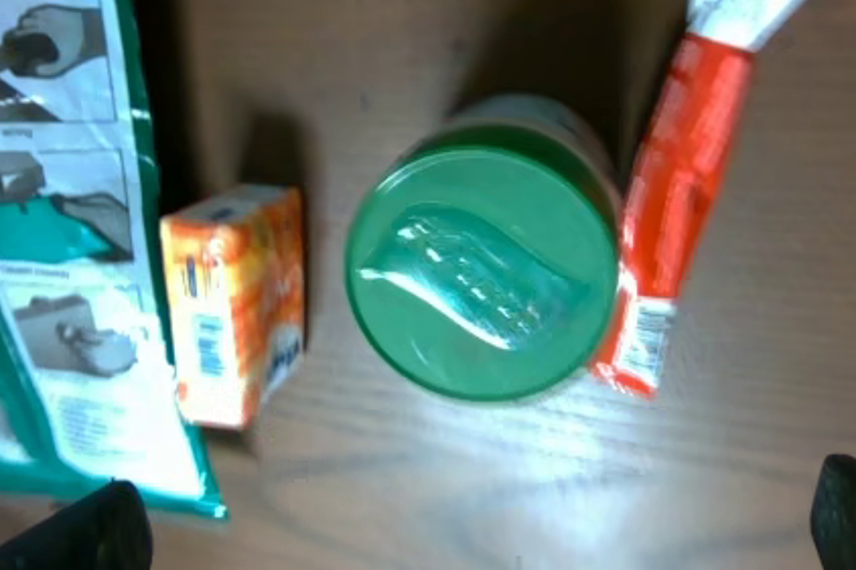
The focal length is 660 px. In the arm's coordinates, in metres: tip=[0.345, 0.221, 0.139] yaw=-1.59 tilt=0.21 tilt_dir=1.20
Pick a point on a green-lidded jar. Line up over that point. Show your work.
Green-lidded jar: pixel (481, 256)
Where the gripper would land: (521, 338)
Offset right in the picture: about -0.009 m
Offset up in the picture: about 0.020 m
Picture right, in the arm's axes = (cos(yaw), sin(yaw)) = (cos(-1.59), sin(-1.59)) = (-0.019, -1.000)
Picture up, in the arm's axes = (-sin(yaw), cos(yaw)) = (1.000, -0.019)
Move = offset right * picture right + offset up * picture up = -0.009 * (-0.019, -1.000) + 0.020 * (1.000, -0.019) = (0.020, 0.009) m
New position = tip + move = (0.345, 0.221) + (0.020, 0.009) = (0.365, 0.230) m
Distance to move = sqrt(0.020^2 + 0.009^2) = 0.022 m
Lined up before moving (within 0.02 m)? 0.022 >= 0.02, so no
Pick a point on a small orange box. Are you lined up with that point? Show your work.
Small orange box: pixel (234, 238)
Where the gripper would land: (521, 338)
Offset right in the picture: about -0.095 m
Offset up in the picture: about 0.008 m
Picture right, in the arm's axes = (cos(yaw), sin(yaw)) = (cos(-1.59), sin(-1.59)) = (-0.019, -1.000)
Picture up, in the arm's axes = (-sin(yaw), cos(yaw)) = (1.000, -0.019)
Move = offset right * picture right + offset up * picture up = -0.095 * (-0.019, -1.000) + 0.008 * (1.000, -0.019) = (0.010, 0.095) m
New position = tip + move = (0.345, 0.221) + (0.010, 0.095) = (0.355, 0.316) m
Distance to move = sqrt(0.010^2 + 0.095^2) = 0.096 m
Lined up (within 0.02 m)? 0.096 >= 0.02, so no
